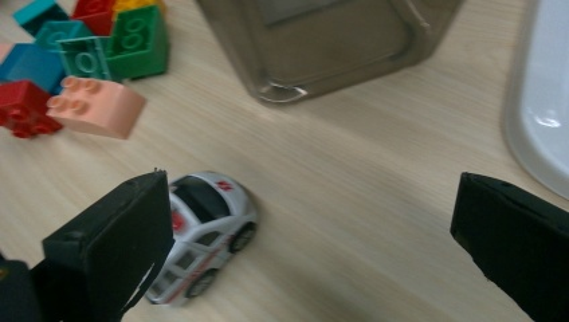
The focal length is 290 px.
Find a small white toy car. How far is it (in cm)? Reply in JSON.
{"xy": [201, 232], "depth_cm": 12.4}
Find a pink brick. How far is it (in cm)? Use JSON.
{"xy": [95, 103], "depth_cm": 18.1}
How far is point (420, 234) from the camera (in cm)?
13.8
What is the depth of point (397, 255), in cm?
13.6
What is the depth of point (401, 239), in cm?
13.8
